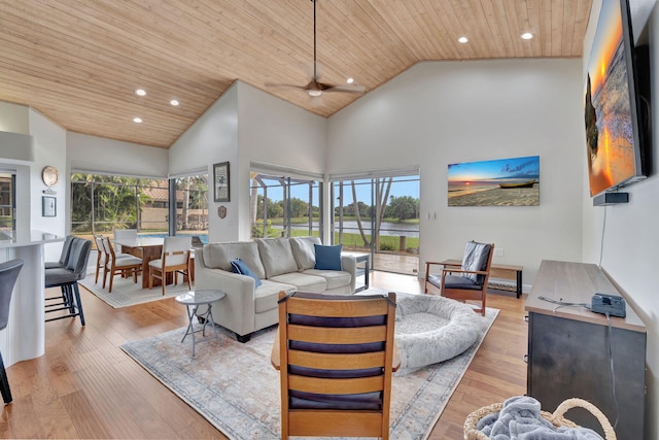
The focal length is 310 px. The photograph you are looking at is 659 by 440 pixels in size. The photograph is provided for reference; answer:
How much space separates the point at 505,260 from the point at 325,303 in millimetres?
4779

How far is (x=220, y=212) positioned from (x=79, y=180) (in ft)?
11.3

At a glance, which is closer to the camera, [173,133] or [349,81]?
[349,81]

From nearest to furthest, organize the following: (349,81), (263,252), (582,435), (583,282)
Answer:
(582,435) < (583,282) < (263,252) < (349,81)

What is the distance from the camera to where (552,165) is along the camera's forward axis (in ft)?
15.5

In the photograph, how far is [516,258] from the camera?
16.5 feet

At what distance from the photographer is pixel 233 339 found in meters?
3.08

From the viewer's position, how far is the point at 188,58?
4.66 m

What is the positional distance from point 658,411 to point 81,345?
406cm

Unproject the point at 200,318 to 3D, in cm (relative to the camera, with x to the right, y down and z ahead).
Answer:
(-145, 111, 350)

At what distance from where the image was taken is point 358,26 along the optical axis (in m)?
4.48

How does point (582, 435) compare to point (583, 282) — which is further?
point (583, 282)

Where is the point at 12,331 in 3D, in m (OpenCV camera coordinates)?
(-2.57, 0.90, 2.54)

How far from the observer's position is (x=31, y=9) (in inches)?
140

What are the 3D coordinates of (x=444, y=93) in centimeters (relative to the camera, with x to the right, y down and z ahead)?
(205, -227, 560)

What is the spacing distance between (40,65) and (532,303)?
6388mm

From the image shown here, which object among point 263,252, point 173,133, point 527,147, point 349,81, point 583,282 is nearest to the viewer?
point 583,282

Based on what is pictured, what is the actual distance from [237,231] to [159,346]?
2.74 m

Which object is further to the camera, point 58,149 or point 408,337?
point 58,149

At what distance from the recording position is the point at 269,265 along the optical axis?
3932 millimetres

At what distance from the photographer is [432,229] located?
580 cm

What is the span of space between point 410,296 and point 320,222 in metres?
4.11

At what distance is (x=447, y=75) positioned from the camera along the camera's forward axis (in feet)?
18.2
